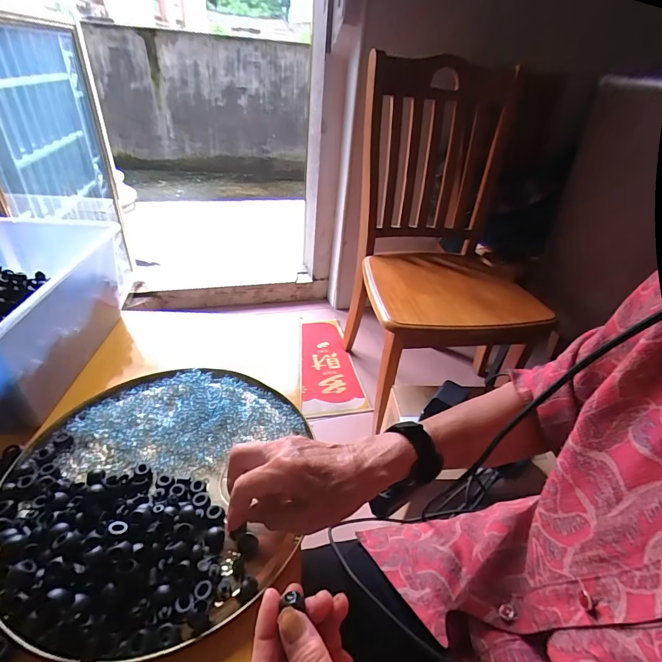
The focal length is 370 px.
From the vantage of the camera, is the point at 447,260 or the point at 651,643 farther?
the point at 447,260

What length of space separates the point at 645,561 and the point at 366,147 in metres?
1.06

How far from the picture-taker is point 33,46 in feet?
2.76

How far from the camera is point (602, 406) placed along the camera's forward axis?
0.903 feet

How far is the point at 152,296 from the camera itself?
1467 mm

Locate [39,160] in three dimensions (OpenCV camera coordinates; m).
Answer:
(-0.650, -0.380, 0.828)

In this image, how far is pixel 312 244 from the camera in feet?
5.43

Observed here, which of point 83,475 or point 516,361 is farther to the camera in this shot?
point 516,361

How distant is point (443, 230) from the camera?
1145 millimetres

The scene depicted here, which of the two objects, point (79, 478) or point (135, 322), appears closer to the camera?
point (79, 478)

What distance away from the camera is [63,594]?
27.6 cm

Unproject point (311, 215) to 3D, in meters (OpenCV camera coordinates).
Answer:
(-0.086, -0.497, 1.599)

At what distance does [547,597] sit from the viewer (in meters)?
0.28

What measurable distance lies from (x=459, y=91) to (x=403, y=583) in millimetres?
1068

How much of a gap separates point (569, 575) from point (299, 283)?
148.6cm

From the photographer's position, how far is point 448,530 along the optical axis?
1.457 feet

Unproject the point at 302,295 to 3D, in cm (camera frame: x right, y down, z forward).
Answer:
(-12.4, -15.9, 164.5)

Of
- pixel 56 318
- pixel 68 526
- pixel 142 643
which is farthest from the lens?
pixel 56 318

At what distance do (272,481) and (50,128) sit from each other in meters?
1.08

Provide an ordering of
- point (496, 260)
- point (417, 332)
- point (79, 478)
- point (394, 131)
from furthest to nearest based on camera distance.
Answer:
1. point (496, 260)
2. point (394, 131)
3. point (417, 332)
4. point (79, 478)

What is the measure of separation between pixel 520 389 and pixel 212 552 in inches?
13.38

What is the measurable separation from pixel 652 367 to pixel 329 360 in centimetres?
111.1

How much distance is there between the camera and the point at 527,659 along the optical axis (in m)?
0.28
